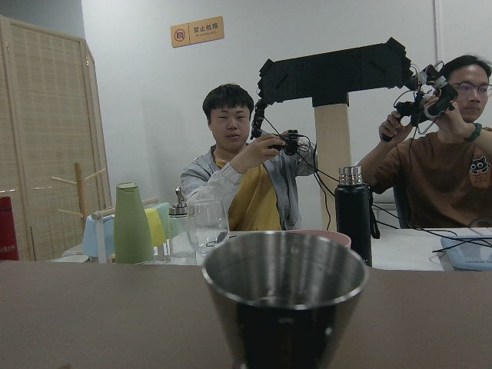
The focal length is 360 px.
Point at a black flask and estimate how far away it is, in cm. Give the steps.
Position in the image: (352, 207)
Edges: (337, 217), (369, 215)
Span in the image = sqrt((369 - 337)**2 + (217 - 215)**2) = 32 px
True span ~ 6.6 cm
Depth = focal length * true span / span in the image = 360 * 6.6 / 32 = 74.2 cm
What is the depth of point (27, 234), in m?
1.562
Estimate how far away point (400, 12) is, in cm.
215.0
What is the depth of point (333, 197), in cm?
105.0
